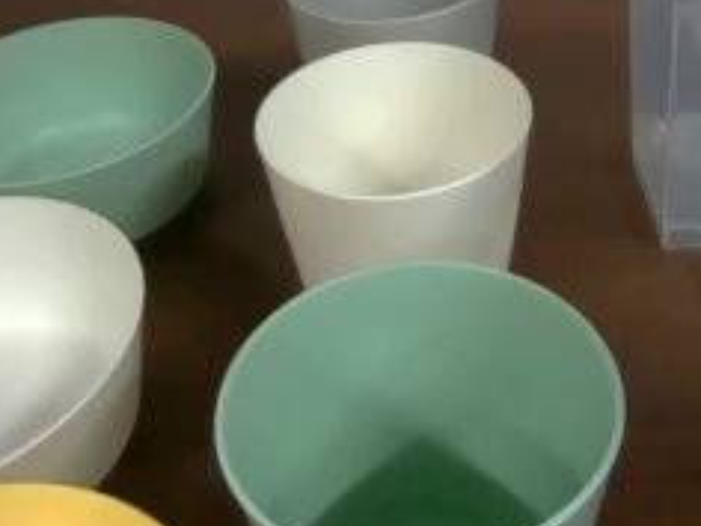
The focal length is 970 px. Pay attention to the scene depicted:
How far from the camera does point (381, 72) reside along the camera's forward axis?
29.3 centimetres

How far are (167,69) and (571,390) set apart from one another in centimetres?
25.9

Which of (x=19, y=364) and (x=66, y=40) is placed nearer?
(x=19, y=364)

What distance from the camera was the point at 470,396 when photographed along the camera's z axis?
23.3 cm

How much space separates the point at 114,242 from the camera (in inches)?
11.98

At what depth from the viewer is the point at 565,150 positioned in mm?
385

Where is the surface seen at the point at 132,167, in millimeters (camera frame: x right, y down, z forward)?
(-76, -34, 339)

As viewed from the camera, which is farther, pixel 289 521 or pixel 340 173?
pixel 340 173

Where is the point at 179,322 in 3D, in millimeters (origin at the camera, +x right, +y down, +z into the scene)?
(-58, 20, 333)

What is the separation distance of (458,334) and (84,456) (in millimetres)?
103

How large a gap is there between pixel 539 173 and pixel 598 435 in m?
0.193

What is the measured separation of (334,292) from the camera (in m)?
0.210

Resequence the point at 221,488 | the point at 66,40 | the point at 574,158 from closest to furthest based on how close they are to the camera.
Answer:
the point at 221,488
the point at 574,158
the point at 66,40

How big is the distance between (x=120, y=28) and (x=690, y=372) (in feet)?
0.884

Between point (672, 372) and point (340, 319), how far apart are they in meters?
0.128

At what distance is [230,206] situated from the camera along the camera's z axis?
37.9 centimetres

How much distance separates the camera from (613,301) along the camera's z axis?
1.042 ft

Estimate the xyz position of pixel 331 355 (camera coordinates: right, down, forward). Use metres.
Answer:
(-0.004, 0.020, 0.218)

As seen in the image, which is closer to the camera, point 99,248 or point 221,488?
point 221,488

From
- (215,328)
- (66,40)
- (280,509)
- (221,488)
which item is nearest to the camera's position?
(280,509)

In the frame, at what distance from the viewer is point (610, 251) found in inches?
13.20

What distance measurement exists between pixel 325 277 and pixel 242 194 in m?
0.124

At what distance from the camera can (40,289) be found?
32.3cm
